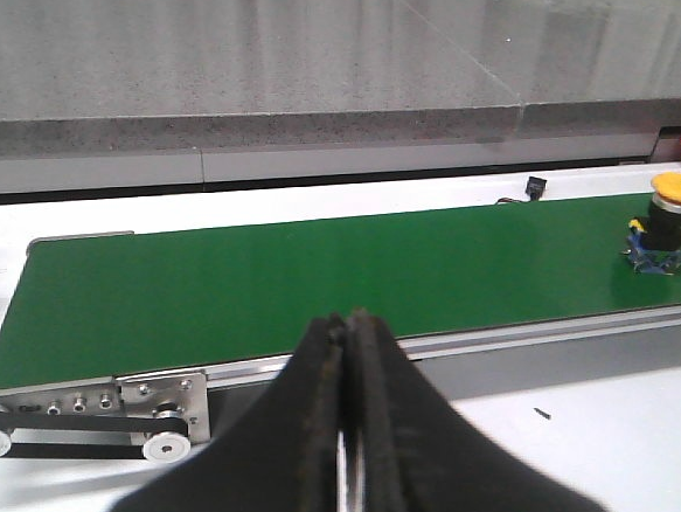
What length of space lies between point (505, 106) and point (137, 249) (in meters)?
0.438

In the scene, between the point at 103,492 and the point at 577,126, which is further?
the point at 577,126

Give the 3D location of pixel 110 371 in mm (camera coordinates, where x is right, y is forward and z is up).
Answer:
(-139, 353, -69)

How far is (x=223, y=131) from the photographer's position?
60.9cm

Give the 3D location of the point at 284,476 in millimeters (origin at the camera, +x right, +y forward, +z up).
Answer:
(-6, 64, -24)

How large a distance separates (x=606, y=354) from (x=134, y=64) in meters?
0.609

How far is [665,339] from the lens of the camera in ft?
1.622

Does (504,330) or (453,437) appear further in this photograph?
(504,330)

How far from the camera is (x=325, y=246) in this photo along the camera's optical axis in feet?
1.531

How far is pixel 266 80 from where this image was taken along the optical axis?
2.238ft

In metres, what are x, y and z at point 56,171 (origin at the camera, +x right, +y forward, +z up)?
(-0.301, 0.610, 0.090)

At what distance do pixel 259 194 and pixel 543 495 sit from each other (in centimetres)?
61.2

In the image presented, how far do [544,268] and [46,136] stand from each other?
1.606ft

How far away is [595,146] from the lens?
0.739 m

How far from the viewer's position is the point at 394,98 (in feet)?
2.148

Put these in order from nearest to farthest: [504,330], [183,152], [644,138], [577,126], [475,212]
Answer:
[504,330] → [475,212] → [183,152] → [577,126] → [644,138]

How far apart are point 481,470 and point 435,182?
0.647 meters

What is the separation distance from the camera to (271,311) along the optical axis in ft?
1.322

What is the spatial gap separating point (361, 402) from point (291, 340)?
0.961 feet

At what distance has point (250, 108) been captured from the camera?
2.011 ft

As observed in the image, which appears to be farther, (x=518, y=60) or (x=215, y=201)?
(x=518, y=60)

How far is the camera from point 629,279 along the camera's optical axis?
44.3 cm

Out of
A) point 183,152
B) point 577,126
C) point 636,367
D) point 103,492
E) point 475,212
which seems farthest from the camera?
point 577,126
